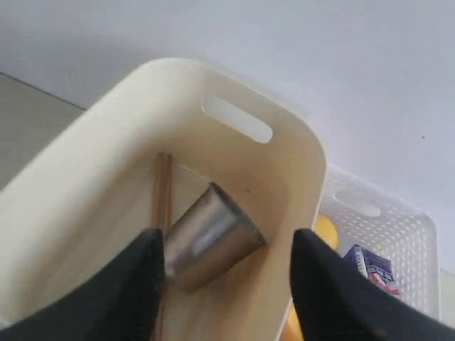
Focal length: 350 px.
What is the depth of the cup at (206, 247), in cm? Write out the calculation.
Physical size: about 6.3 cm
Endpoints: (183, 214), (224, 273)
Size in pixels = sqrt((224 - 183)^2 + (273 - 214)^2) = 72 px
Distance = focal length * physical size / size in pixels = 350 * 6.3 / 72 = 30.6 cm
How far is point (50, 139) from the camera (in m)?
0.401
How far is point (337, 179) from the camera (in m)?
0.382
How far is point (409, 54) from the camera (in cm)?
26.3
